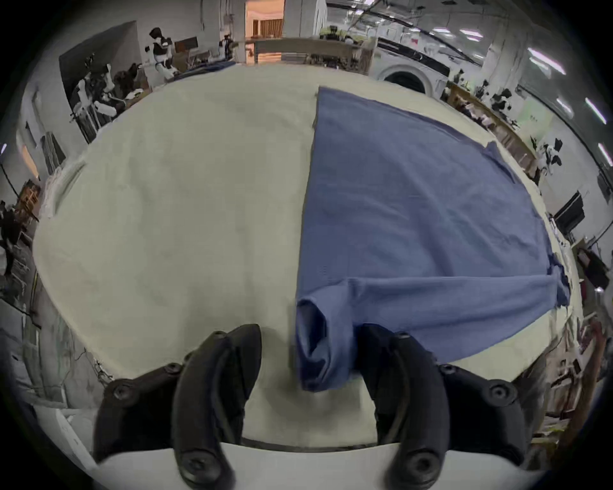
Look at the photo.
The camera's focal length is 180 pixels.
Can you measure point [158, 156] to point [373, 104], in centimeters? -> Roughly 37.8 centimeters.
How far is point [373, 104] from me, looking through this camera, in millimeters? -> Roughly 273 millimeters.
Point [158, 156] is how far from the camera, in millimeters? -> Roughly 162 millimeters.
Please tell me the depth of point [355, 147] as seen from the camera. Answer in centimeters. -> Roughly 18.5 centimeters.
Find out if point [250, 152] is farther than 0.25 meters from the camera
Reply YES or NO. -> NO.
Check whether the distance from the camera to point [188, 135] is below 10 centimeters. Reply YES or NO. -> NO.
